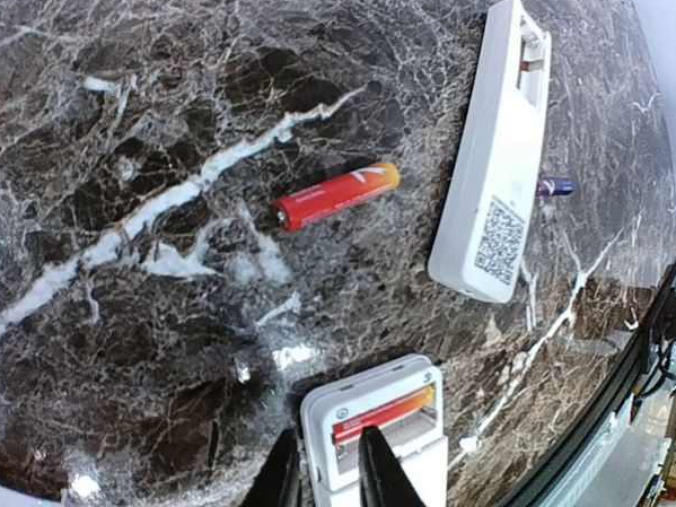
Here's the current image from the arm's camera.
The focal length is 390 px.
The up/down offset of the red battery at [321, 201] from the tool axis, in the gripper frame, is 0.05 m up.
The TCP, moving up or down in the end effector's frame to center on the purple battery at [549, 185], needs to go 0.04 m up.
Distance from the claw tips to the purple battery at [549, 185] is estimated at 0.16 m.
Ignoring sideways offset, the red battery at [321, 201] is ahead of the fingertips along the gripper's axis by 0.05 m.
